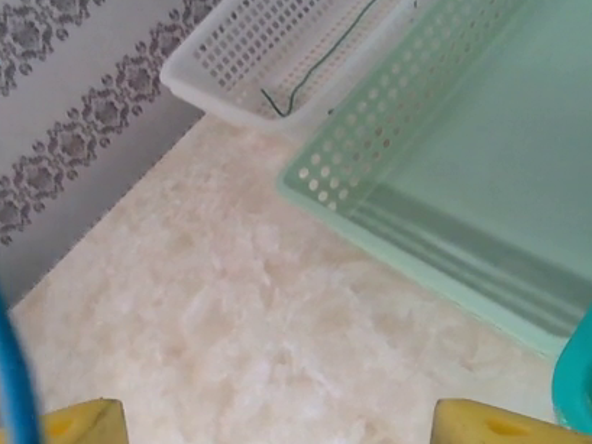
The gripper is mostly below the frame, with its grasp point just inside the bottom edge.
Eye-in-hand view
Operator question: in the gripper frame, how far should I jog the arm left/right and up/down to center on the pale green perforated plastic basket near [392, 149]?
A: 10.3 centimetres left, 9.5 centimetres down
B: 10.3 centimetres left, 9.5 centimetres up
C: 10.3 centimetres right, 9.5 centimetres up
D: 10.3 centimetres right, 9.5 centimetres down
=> D
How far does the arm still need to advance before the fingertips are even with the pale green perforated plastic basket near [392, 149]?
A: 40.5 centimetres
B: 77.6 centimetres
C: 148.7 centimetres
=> A
